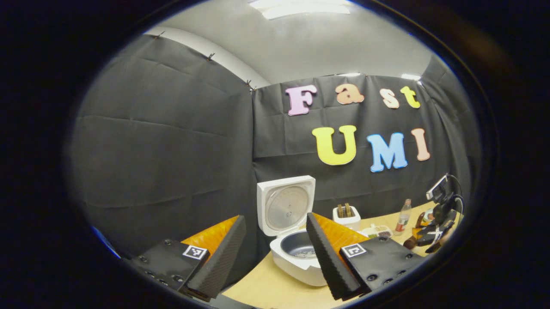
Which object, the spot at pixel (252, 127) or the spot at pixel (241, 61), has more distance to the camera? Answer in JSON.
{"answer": "spot at pixel (241, 61)"}
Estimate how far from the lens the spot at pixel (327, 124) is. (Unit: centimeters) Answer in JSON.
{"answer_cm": 102}
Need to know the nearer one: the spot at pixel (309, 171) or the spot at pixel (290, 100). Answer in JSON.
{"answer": "spot at pixel (309, 171)"}
